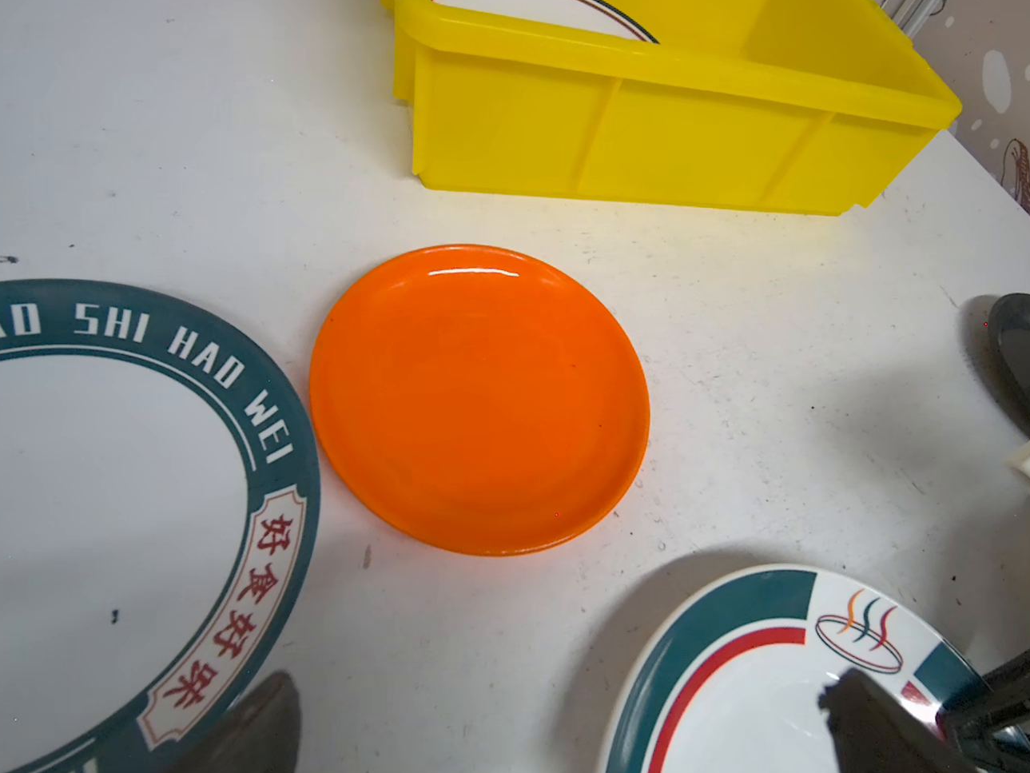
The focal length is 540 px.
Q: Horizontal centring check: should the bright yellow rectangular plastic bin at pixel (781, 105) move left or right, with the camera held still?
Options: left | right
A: left
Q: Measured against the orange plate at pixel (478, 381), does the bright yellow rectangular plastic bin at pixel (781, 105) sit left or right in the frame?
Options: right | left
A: right
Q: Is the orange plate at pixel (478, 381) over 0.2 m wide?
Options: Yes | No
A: No
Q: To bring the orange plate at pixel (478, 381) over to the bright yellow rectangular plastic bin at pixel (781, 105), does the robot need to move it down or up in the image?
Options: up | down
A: up
